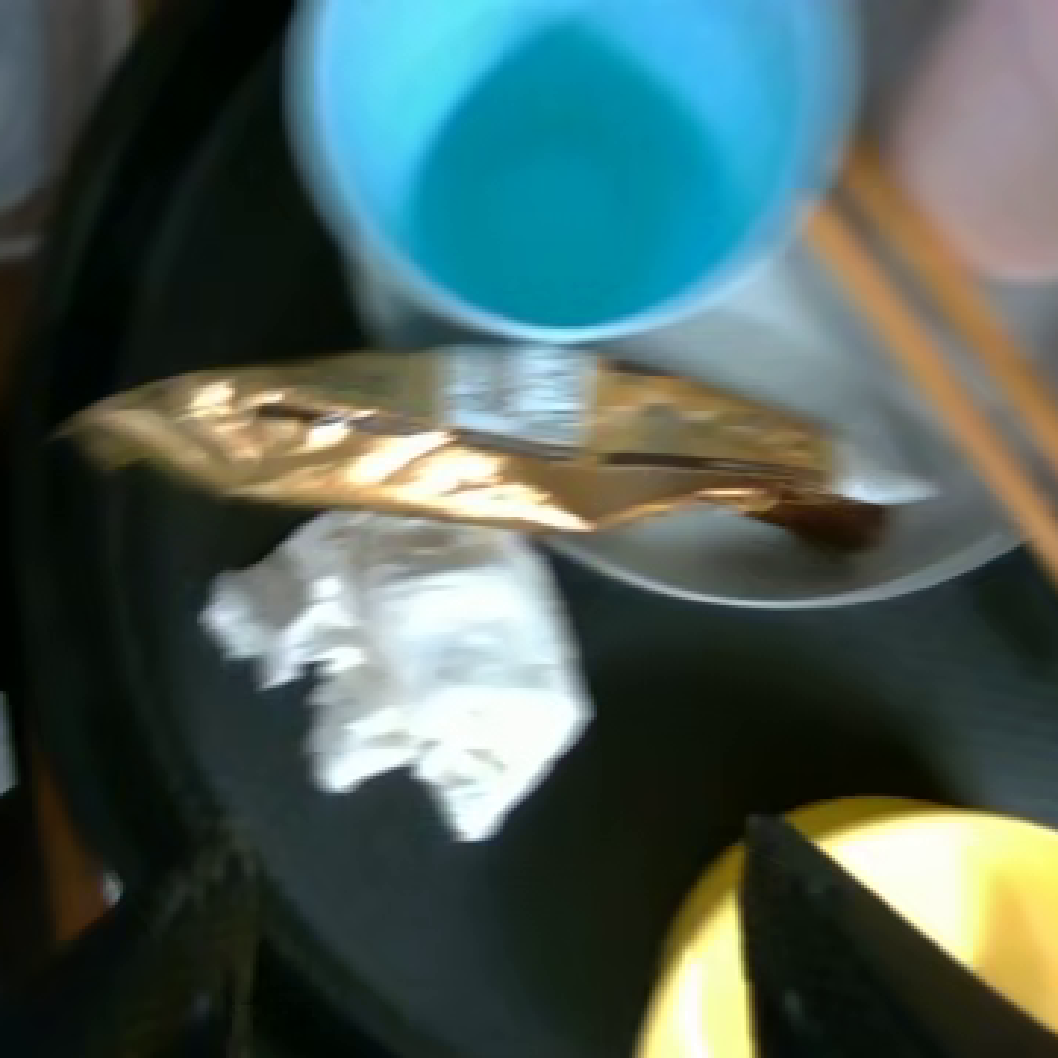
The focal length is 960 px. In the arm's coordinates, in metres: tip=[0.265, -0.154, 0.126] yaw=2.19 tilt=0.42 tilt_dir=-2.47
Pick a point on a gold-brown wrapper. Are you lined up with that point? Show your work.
Gold-brown wrapper: at (533, 439)
Spot straight below the gripper: (512, 675)
Error right in the image ≈ 0.004 m
Error up in the image ≈ 0.049 m
Image right, in the arm's axes = (cos(yaw), sin(yaw)) = (cos(2.19), sin(2.19)) = (-0.580, 0.814)
Image up, in the arm's axes = (-sin(yaw), cos(yaw)) = (-0.814, -0.580)
Move = error right × image right + error up × image up = 0.004 × (-0.580, 0.814) + 0.049 × (-0.814, -0.580) = (-0.042, -0.025) m
Goal = tip + move = (0.265, -0.154) + (-0.042, -0.025) = (0.223, -0.179) m
Distance to move = √((-0.042)² + (-0.025)²) = 0.049 m
Lined up (within 0.02 m)? 0.049 ≥ 0.02, so no
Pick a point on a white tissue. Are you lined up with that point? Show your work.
White tissue: at (407, 603)
Spot straight below the gripper: (512, 675)
Error right in the image ≈ -0.023 m
Error up in the image ≈ 0.014 m
Image right, in the arm's axes = (cos(yaw), sin(yaw)) = (cos(2.19), sin(2.19)) = (-0.580, 0.814)
Image up, in the arm's axes = (-sin(yaw), cos(yaw)) = (-0.814, -0.580)
Move = error right × image right + error up × image up = -0.023 × (-0.580, 0.814) + 0.014 × (-0.814, -0.580) = (0.002, -0.027) m
Goal = tip + move = (0.265, -0.154) + (0.002, -0.027) = (0.267, -0.181) m
Distance to move = √(0.002² + (-0.027)²) = 0.027 m
Lined up (within 0.02 m)? 0.027 ≥ 0.02, so no
